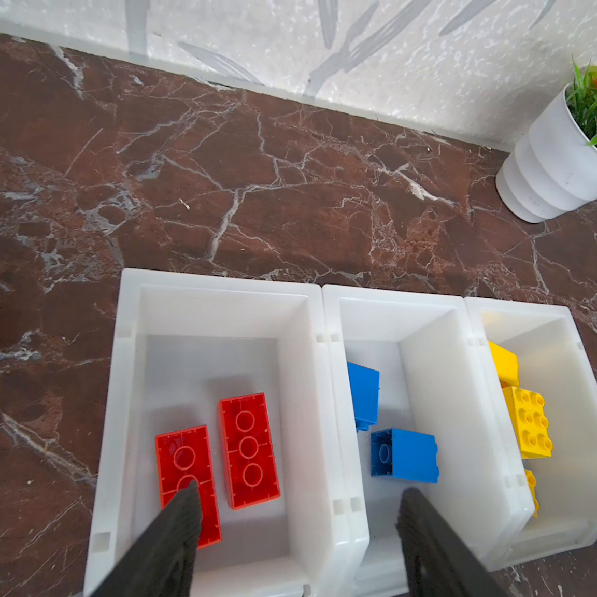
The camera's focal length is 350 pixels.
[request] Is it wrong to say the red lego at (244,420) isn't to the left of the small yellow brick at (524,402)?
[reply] yes
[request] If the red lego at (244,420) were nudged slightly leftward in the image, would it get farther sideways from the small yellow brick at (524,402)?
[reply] yes
